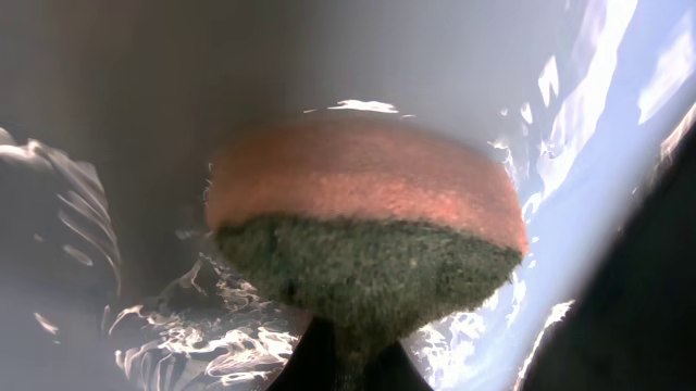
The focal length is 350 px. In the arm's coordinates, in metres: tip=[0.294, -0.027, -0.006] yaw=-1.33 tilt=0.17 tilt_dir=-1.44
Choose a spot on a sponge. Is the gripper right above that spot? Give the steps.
Sponge: pixel (365, 223)
Spot straight below the gripper: (343, 311)
Gap right in the picture: about 0.003 m
Gap up in the picture: about 0.033 m
Picture right, in the arm's axes = (cos(yaw), sin(yaw)) = (cos(-1.33), sin(-1.33)) = (0.238, -0.971)
Picture up, in the arm's axes = (-sin(yaw), cos(yaw)) = (0.971, 0.238)
Move = gap right * picture right + gap up * picture up = 0.003 * (0.238, -0.971) + 0.033 * (0.971, 0.238) = (0.033, 0.005) m
Goal = tip + move = (0.294, -0.027) + (0.033, 0.005) = (0.327, -0.022) m
Length of the move = sqrt(0.033^2 + 0.005^2) = 0.033 m
Lined up (within 0.02 m)? 0.033 >= 0.02, so no
